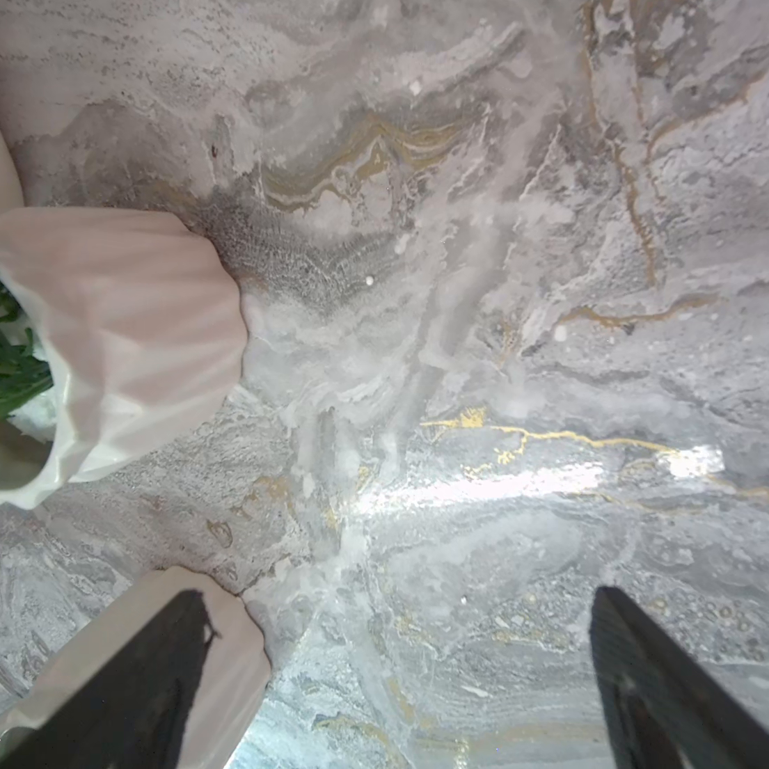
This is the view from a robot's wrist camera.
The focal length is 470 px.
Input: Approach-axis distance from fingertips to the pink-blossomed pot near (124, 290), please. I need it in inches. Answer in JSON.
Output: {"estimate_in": 3.0}
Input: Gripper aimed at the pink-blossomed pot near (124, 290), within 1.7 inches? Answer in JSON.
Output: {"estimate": false}
